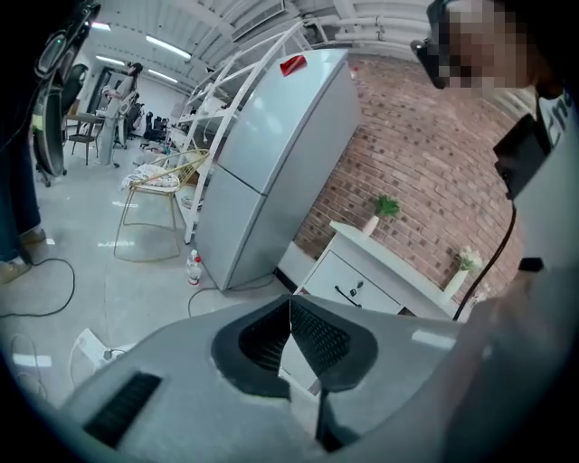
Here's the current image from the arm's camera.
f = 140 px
Input: Locate a grey fridge with one point.
Output: (272, 155)
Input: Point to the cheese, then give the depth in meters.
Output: I'd need a view that shows the cheese, and this one doesn't.
